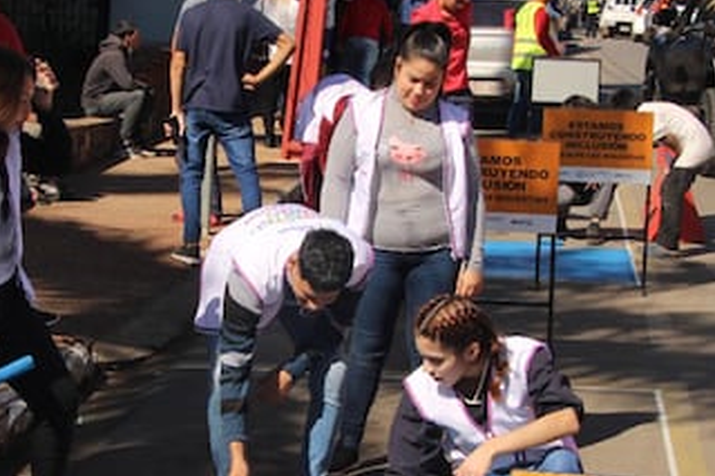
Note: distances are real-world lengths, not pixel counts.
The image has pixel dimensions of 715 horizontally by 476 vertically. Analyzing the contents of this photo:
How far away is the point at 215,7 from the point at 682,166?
3602mm

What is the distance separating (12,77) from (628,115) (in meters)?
6.42

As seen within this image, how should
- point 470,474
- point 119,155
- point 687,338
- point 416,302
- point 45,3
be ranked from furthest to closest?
point 45,3, point 119,155, point 687,338, point 416,302, point 470,474

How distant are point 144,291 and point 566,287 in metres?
3.01

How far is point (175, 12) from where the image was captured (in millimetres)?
24618

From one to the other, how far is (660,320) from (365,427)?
3.41 metres

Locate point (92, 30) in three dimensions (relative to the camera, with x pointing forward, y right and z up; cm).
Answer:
(2414, -366, 287)

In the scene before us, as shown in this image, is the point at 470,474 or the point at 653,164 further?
the point at 653,164

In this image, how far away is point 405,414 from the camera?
5.97 metres

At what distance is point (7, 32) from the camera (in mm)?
9131

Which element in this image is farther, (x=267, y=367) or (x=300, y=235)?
(x=267, y=367)

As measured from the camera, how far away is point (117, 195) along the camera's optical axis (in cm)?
1446

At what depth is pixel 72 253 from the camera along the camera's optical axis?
1160cm

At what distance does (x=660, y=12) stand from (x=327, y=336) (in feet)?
60.1

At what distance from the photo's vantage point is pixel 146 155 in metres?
17.4

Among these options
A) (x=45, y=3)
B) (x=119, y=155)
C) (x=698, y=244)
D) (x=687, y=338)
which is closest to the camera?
(x=687, y=338)

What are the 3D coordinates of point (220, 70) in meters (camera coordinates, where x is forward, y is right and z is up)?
(11.25, -0.88, 1.07)

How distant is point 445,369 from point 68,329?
14.3 feet

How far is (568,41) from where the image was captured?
52805 mm

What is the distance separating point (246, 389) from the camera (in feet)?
20.3

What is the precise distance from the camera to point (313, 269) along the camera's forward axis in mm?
5678

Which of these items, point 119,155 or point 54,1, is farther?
point 54,1

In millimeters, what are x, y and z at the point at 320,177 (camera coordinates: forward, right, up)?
(9070, -192, 311)
